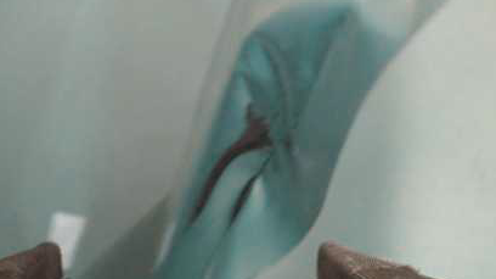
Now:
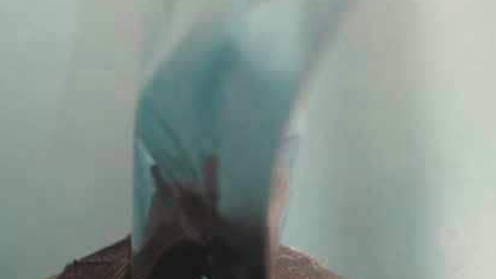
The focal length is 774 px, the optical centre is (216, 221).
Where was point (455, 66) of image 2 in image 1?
[423, 120]
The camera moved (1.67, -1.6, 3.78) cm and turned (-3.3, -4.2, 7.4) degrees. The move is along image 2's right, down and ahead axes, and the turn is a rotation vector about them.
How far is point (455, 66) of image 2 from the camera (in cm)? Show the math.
Match in image 1: (423, 120)
Lens distortion: small
Corrected for the turn = (423, 120) rotated by (3.3, 4.2, -7.4) degrees = (469, 41)
Shift in y = 41 − 66 = -25 px
Pixels from centre = 41 − 221 = -180 px
Depth = (focal length × move down − pixels from centre × move ahead) ÷ shift = (774 × (-1.6) − (-180) × 3.78) ÷ (-25) = (-1238.4 − (-680.4)) ÷ (-25) = -558 ÷ (-25) = 22.3 cm
